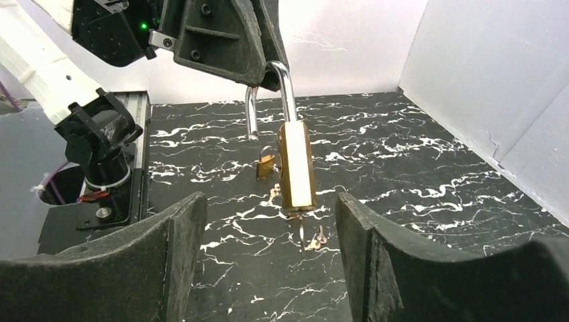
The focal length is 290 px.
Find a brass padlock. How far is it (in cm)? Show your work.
Pixel: (295, 151)
Edges: (278, 137), (308, 134)
Apparent size = sqrt((308 - 278)^2 + (137 - 134)^2) = 30 px
True size ≈ 1.4 cm
Distance = focal length * true size / apparent size = 290 * 1.4 / 30 = 13.5 cm
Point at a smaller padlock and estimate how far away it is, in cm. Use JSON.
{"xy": [266, 164], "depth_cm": 52.4}
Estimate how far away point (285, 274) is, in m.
0.392
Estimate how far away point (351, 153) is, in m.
0.615
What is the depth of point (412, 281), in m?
0.062
